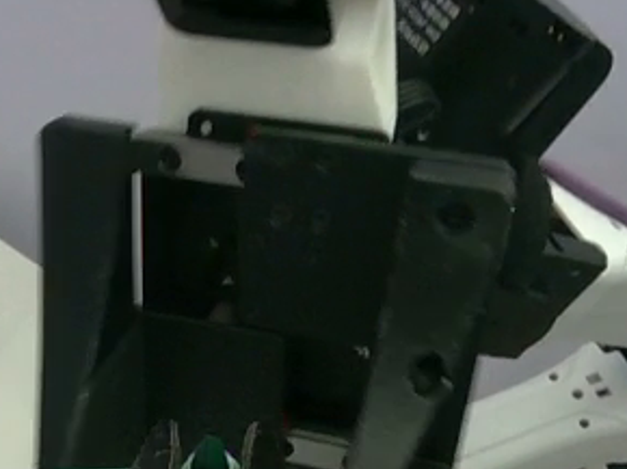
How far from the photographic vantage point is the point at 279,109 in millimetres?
202

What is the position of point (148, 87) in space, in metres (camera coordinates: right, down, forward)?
(-0.136, -0.118, 0.697)

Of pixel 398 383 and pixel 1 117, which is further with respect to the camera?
pixel 1 117

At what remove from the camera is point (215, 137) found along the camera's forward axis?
0.672 ft

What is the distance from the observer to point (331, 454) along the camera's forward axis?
0.214 m

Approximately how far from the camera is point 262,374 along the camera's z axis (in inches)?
8.18

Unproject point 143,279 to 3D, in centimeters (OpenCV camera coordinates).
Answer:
(-4.5, 1.2, 21.8)

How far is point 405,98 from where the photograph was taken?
0.253 meters

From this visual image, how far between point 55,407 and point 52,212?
45 millimetres

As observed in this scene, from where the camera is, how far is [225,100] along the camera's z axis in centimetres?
20.4

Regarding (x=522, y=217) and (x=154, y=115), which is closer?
(x=522, y=217)

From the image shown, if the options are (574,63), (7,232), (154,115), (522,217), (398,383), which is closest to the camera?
(398,383)

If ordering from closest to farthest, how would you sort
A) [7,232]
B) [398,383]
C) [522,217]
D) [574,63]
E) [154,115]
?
[398,383] → [574,63] → [522,217] → [154,115] → [7,232]

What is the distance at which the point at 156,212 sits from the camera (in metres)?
0.214

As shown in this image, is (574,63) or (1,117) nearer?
(574,63)

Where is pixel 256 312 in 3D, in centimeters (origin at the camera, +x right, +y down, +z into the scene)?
(-1.4, 1.9, 20.2)

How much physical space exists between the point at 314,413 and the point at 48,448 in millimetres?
69

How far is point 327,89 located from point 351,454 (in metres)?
0.083

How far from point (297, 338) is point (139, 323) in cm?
4.0

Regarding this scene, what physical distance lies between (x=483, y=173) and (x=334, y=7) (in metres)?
0.047

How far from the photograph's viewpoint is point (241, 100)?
0.203 metres

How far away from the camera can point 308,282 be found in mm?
197

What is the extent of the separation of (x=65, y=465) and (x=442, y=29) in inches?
6.37
